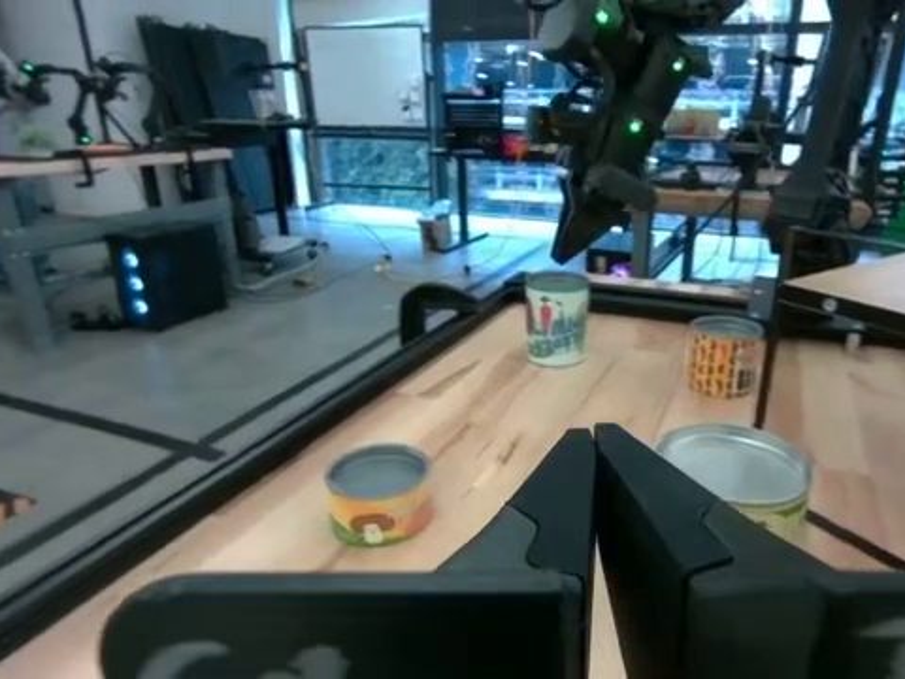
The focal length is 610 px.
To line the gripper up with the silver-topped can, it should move 7.8 centimeters right and 8.7 centimeters down.
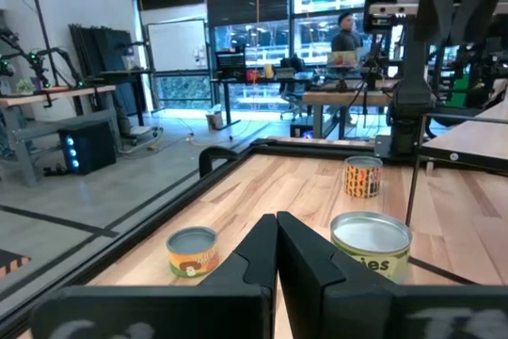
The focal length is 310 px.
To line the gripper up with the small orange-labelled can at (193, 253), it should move 7.3 centimeters left and 15.5 centimeters down.
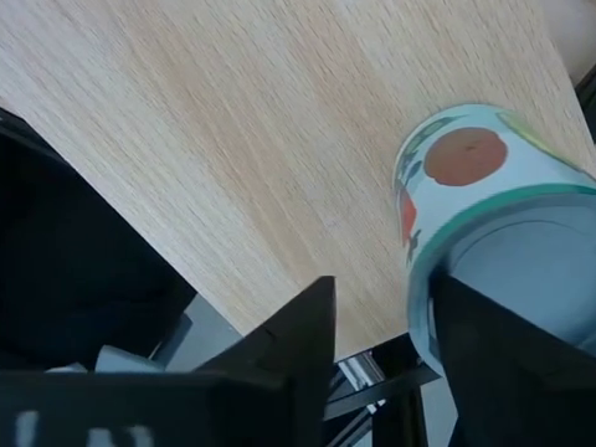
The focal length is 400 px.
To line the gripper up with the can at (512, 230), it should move 3.2 centimeters right and 1.7 centimeters up.
